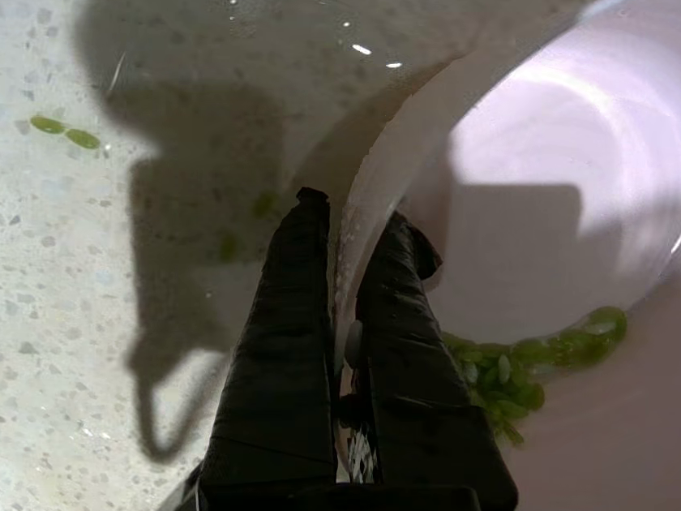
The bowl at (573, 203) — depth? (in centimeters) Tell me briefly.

The bowl at (573, 203) lies at roughly 16.0 centimetres from the camera.

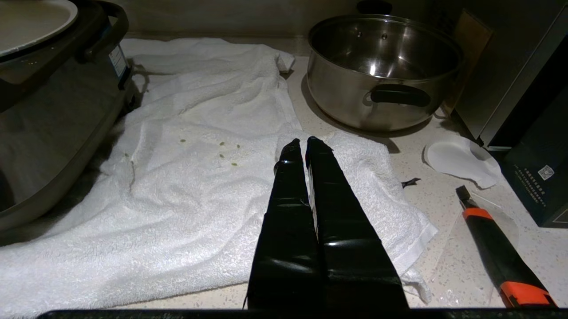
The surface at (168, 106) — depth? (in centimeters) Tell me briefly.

The surface at (168, 106) lies at roughly 48.1 centimetres from the camera.

